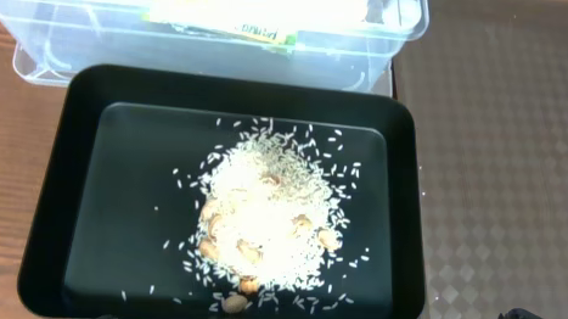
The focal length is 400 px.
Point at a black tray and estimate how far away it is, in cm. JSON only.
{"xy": [139, 129], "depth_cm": 32.7}
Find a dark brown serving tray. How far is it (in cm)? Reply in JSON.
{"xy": [557, 205], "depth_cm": 37.0}
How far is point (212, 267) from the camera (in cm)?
30.1
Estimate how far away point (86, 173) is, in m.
0.308
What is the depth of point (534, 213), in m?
0.363
